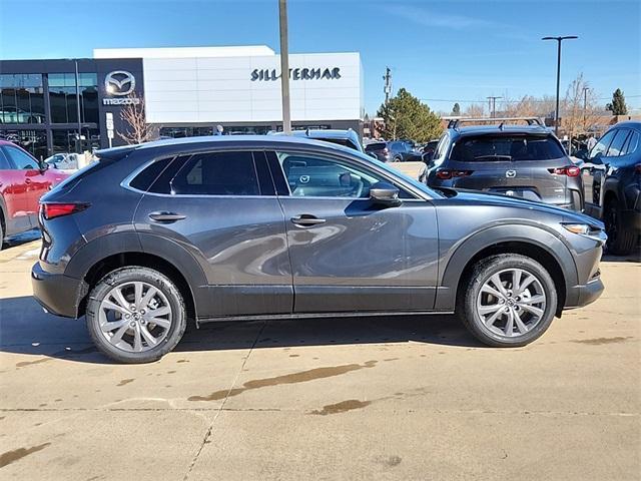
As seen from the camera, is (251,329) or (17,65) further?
(17,65)

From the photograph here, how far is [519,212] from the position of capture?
485 centimetres

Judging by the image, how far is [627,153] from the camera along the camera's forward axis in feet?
26.7

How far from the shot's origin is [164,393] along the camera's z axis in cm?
425

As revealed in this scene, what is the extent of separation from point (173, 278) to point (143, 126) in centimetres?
5303

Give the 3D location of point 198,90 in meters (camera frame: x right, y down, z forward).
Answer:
(-11.23, -13.82, 57.28)

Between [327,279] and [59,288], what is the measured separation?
2.03m

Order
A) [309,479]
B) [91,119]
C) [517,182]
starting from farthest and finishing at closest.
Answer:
[91,119] > [517,182] > [309,479]

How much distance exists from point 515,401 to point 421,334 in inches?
58.8

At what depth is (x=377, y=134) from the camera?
76812mm

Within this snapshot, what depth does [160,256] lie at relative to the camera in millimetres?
4641

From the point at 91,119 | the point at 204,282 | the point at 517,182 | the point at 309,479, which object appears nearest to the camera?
the point at 309,479

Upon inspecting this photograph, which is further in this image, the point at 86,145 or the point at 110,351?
the point at 86,145

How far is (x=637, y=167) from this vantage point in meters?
7.59

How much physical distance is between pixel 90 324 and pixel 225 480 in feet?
6.90

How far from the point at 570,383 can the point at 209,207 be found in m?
2.86

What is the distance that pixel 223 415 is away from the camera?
388 cm

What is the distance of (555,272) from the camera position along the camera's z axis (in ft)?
16.3

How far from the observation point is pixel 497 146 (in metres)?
7.73

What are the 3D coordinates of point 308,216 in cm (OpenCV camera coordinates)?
(-9, -18, 471)

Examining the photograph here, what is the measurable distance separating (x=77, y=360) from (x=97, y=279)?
28.1 inches

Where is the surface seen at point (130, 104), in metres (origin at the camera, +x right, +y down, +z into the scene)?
(-17.19, -12.29, 56.19)
